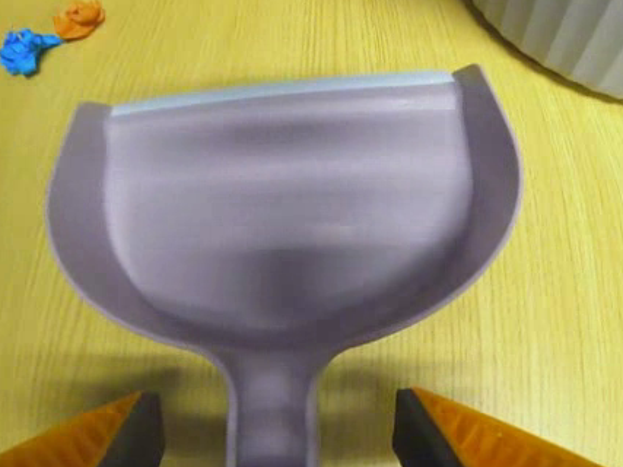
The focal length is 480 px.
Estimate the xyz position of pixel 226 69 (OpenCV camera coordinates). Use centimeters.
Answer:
(-4.7, -10.4, 24.5)

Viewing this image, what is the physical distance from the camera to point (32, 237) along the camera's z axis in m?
0.208

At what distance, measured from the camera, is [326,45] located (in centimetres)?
24.9

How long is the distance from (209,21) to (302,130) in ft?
0.425

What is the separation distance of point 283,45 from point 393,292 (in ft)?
0.560

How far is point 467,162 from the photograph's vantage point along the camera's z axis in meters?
0.200

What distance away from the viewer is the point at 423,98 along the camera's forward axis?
0.674ft

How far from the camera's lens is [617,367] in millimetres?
169

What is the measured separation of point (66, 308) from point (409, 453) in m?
0.161

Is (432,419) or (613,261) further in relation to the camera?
(613,261)

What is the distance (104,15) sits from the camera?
0.884 ft

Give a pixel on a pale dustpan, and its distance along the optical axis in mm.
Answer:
(283,207), 201 mm

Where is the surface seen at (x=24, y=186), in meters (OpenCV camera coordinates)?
(-0.157, -0.027, 0.220)

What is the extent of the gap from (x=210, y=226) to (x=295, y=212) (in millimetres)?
37

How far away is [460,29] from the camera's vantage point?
25.1cm

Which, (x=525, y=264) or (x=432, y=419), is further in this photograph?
(x=525, y=264)

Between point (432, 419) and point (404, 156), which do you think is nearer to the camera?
point (432, 419)

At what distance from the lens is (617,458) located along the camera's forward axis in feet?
0.498
